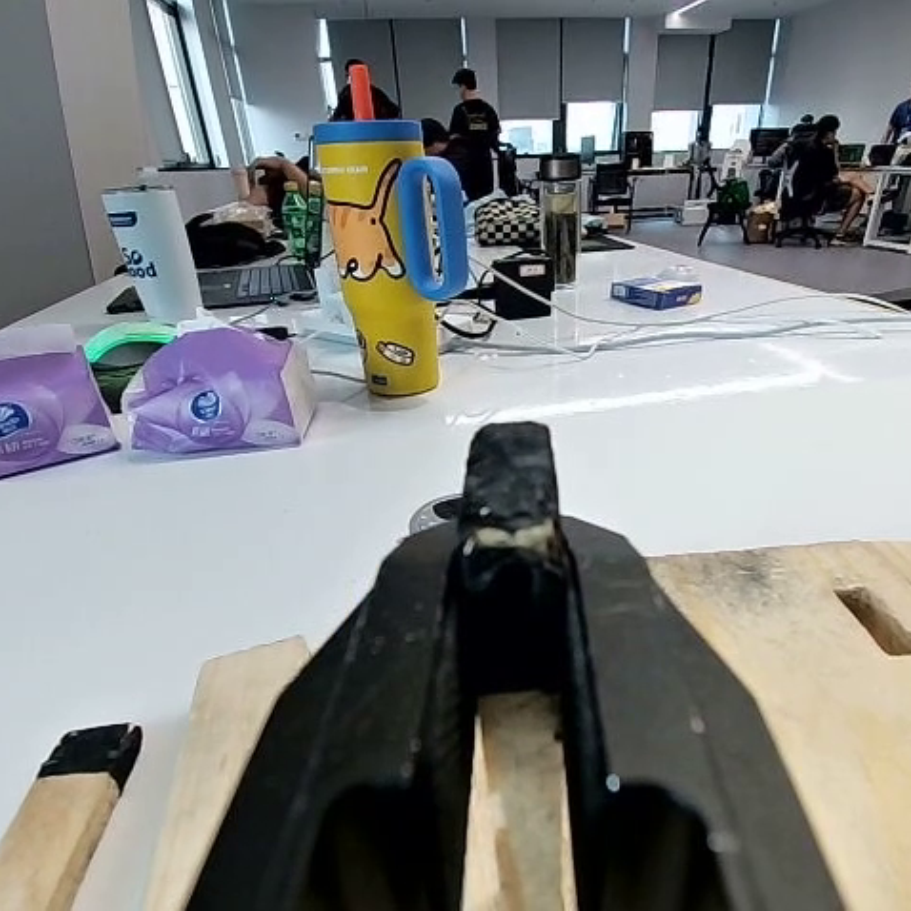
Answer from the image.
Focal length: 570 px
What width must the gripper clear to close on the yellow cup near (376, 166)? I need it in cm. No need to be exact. That'd be about 9 cm.
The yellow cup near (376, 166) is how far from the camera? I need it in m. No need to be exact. I'd estimate 0.39 m.
